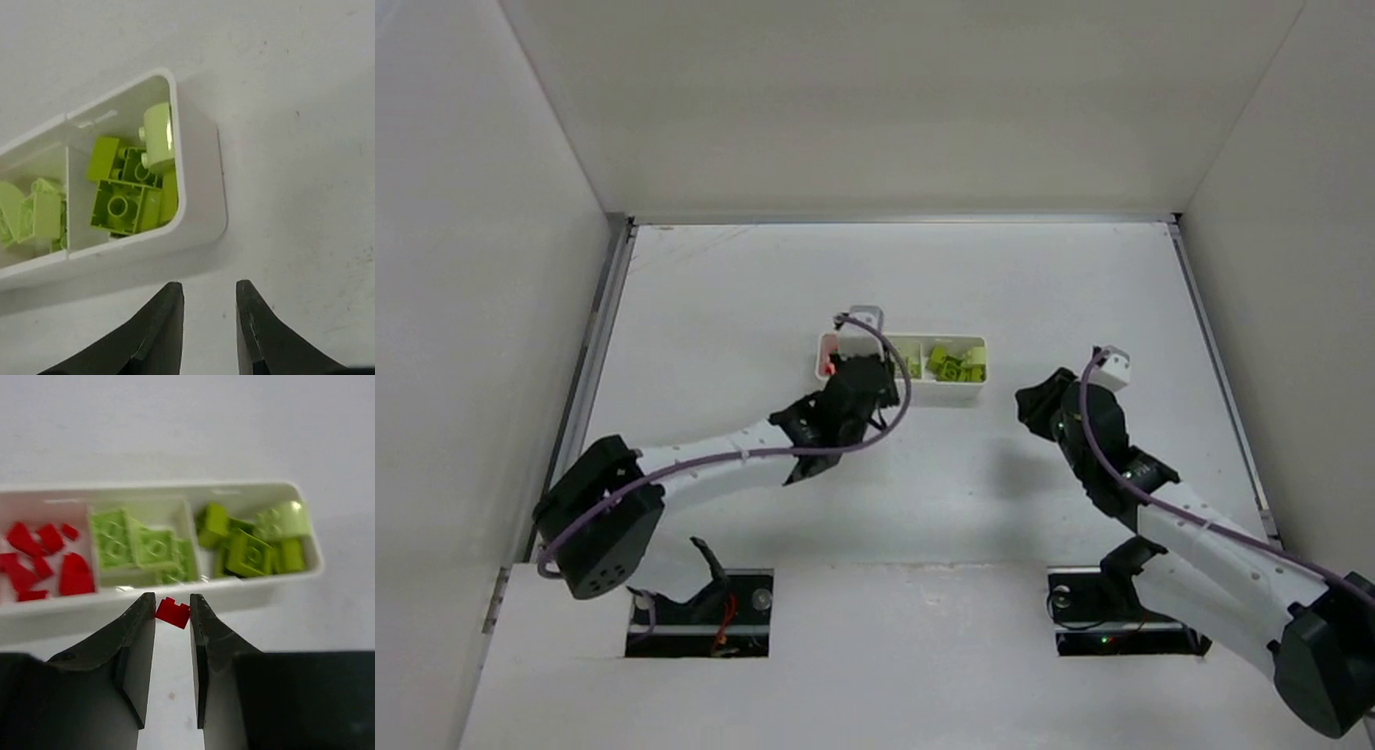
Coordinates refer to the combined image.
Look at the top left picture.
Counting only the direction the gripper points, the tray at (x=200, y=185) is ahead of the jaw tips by ten centimetres.
